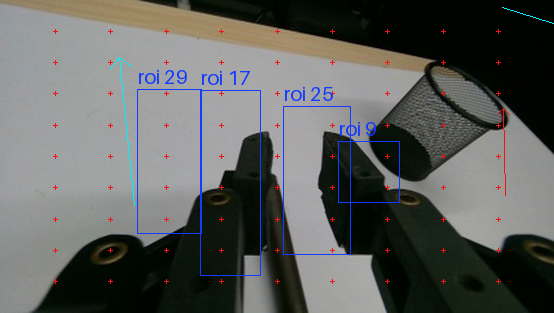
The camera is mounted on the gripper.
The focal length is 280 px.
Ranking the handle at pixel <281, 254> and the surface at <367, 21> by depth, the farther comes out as the surface at <367, 21>.
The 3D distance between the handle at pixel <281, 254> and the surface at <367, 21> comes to 55 inches.
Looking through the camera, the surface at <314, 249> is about 9 inches away.
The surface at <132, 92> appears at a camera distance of 10 inches.
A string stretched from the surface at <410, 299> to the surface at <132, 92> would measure 10 inches.
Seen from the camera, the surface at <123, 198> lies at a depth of 8 inches.
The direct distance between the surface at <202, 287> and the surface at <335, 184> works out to 2 inches.
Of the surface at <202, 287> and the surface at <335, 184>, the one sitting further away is the surface at <335, 184>.
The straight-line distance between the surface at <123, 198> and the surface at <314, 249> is 6 inches.
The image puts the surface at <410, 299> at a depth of 2 inches.
